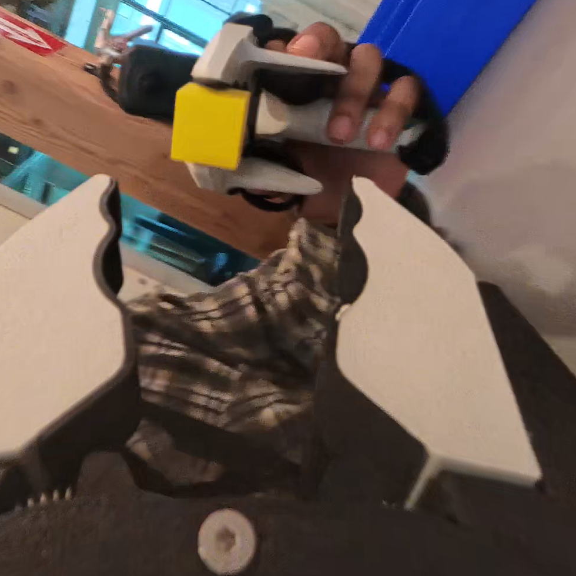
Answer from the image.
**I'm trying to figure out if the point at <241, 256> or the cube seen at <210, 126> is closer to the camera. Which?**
cube seen at <210, 126>

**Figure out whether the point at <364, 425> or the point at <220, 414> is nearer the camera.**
point at <364, 425>

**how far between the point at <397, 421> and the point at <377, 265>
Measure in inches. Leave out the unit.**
1.4

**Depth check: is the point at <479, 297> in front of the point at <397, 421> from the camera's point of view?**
No

